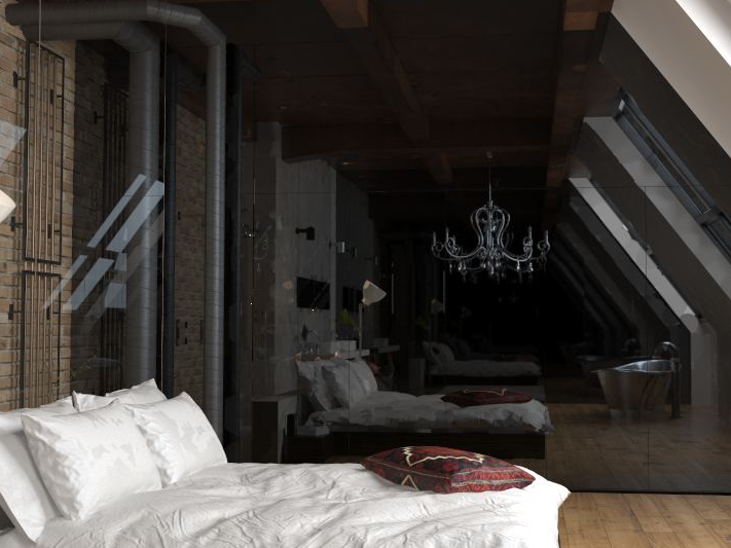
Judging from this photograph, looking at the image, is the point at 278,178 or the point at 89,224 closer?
the point at 89,224

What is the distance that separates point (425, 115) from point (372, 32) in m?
0.69

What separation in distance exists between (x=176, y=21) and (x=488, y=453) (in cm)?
342

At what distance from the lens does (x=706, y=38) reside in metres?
4.85

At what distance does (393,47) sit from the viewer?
6.28 metres

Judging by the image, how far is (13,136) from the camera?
3.99m

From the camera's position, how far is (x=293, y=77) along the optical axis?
6393 millimetres

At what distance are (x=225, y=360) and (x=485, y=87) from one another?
258 cm

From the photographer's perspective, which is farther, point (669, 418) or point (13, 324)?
point (669, 418)

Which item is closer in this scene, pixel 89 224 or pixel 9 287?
pixel 9 287

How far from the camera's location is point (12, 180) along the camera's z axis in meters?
3.97

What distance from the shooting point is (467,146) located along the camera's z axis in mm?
6148

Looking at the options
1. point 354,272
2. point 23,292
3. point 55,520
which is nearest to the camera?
point 55,520

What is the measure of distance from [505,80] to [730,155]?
1559mm

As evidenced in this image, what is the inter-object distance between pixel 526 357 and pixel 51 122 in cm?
327

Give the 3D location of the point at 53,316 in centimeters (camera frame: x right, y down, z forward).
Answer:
(-143, 19, 429)

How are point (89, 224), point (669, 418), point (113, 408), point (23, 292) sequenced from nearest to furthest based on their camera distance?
1. point (113, 408)
2. point (23, 292)
3. point (89, 224)
4. point (669, 418)

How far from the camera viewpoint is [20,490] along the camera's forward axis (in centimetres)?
321

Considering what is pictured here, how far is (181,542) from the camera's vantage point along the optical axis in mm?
3074

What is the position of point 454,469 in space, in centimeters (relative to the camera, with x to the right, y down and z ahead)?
(37, 80, 370)

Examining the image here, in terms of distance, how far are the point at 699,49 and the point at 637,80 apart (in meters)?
0.92

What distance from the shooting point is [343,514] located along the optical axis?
10.8 ft

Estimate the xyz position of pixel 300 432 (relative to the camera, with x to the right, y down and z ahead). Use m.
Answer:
(-0.44, 1.08, 6.24)
